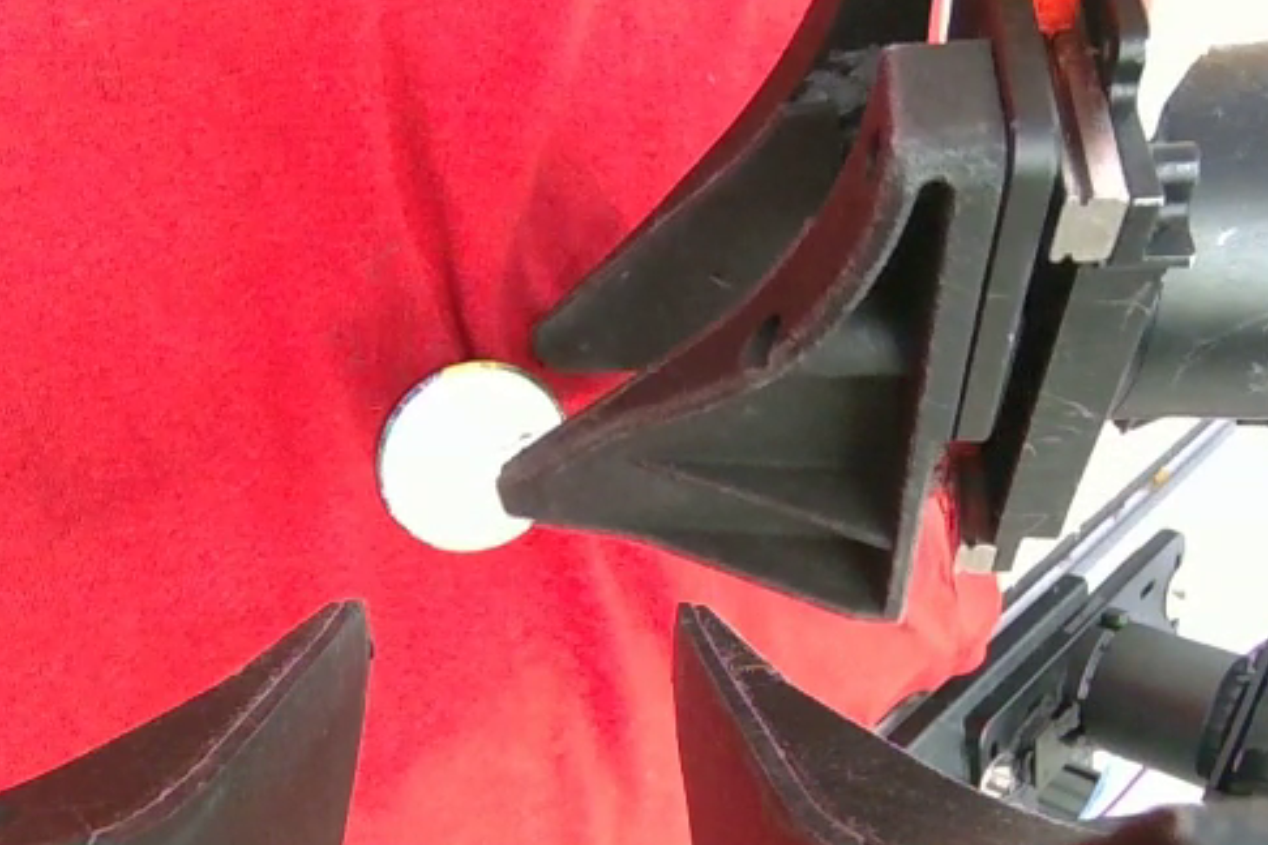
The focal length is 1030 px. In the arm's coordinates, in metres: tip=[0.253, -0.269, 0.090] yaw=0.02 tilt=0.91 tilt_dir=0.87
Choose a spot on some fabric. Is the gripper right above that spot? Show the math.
Fabric: at (126, 168)
Going straight down, the gripper lands at: (293, 528)
Gap right in the image ≈ -0.026 m
Gap up in the image ≈ 0.068 m
Image right, in the arm's axes = (cos(yaw), sin(yaw)) = (cos(0.02), sin(0.02)) = (1.000, 0.020)
Image up, in the arm's axes = (-sin(yaw), cos(yaw)) = (-0.020, 1.000)
Move = gap right · image right + gap up · image up = -0.026 · (1.000, 0.020) + 0.068 · (-0.020, 1.000) = (-0.027, 0.067) m
New position = tip + move = (0.253, -0.269) + (-0.027, 0.067) = (0.226, -0.202) m
Length of the move = √((-0.027)² + 0.067²) = 0.072 m
Lined up (within 0.02 m)? 0.072 ≥ 0.02, so no
